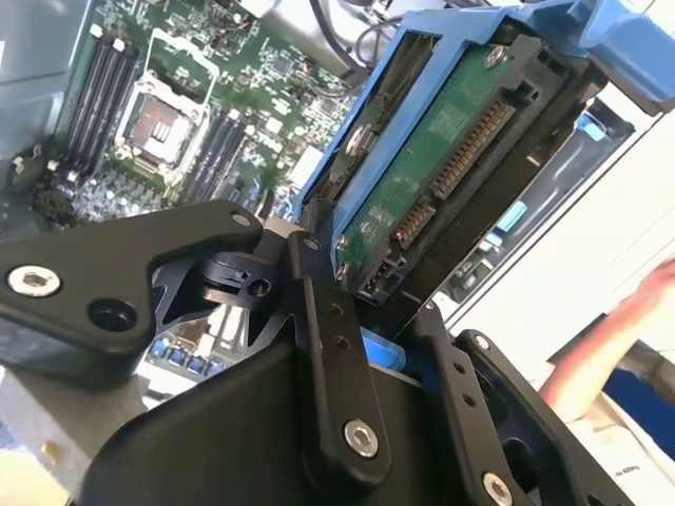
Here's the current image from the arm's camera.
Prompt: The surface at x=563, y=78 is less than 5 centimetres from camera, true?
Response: No

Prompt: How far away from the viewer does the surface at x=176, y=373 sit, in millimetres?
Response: 413 millimetres

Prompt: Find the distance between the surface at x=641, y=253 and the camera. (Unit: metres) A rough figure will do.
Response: 0.56 metres

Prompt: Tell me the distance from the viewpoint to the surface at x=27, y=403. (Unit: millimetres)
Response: 60 millimetres

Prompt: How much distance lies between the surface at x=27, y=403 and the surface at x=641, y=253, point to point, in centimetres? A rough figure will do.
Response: 68 centimetres

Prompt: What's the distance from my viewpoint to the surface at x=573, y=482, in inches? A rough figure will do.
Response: 3 inches

